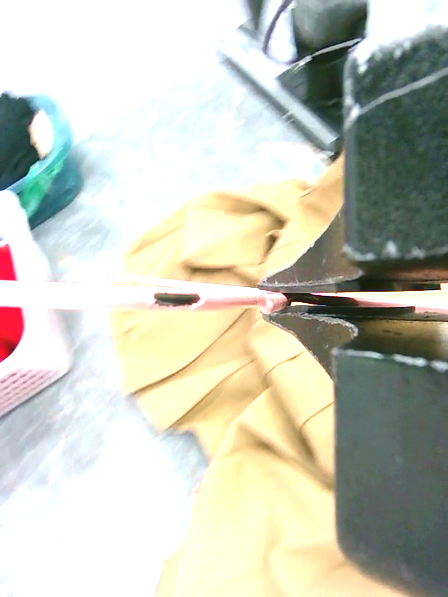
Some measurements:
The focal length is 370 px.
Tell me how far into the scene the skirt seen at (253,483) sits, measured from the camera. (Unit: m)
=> around 0.271m
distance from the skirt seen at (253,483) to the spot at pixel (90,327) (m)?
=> around 0.273m
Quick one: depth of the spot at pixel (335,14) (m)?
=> around 0.375m
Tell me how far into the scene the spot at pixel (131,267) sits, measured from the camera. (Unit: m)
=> around 0.471m
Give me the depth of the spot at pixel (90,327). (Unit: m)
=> around 0.445m
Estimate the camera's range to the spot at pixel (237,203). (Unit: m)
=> around 0.406m
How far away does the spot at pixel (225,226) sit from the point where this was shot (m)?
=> around 0.396m
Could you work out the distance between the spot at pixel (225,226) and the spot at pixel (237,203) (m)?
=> around 0.032m
